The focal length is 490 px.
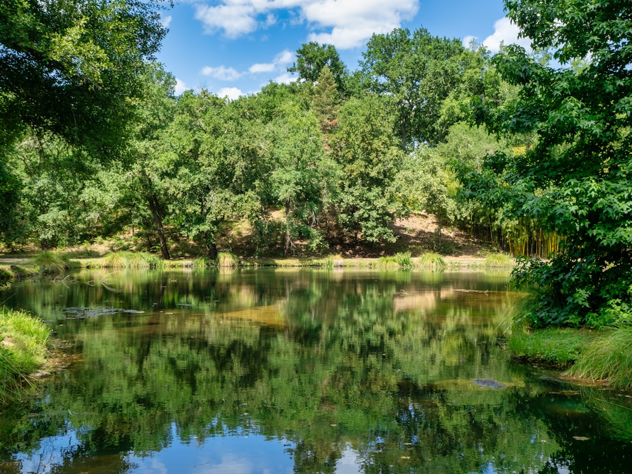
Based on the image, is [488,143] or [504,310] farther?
[488,143]

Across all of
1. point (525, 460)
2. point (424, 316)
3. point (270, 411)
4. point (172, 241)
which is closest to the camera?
point (525, 460)

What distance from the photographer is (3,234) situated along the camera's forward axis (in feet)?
98.5

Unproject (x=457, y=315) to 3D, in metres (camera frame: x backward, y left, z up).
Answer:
(-16.06, -4.62, -2.54)

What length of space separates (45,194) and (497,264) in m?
36.0

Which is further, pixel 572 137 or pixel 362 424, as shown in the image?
pixel 572 137

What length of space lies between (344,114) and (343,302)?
3341cm

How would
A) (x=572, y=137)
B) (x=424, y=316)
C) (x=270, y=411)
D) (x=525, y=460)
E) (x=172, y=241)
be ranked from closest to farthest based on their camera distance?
(x=525, y=460) < (x=270, y=411) < (x=572, y=137) < (x=424, y=316) < (x=172, y=241)

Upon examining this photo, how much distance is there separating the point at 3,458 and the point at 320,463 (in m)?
3.62

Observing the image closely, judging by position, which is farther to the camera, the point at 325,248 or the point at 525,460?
the point at 325,248

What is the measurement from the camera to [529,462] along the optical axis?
229 inches

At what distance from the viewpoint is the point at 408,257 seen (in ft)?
131

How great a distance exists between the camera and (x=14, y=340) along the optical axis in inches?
372

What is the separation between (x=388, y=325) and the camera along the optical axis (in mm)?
14539

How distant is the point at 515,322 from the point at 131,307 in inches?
495

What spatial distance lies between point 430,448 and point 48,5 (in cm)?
1289

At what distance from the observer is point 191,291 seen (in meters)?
22.7

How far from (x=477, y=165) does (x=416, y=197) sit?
575 centimetres

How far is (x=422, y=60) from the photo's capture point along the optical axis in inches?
2488

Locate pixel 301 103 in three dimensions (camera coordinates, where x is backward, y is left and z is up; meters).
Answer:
(-64.00, 1.86, 17.33)

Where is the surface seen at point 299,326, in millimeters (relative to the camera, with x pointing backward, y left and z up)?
(-14336, 467, -2608)

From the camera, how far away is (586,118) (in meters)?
9.50

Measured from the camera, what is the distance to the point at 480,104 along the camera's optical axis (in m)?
11.3
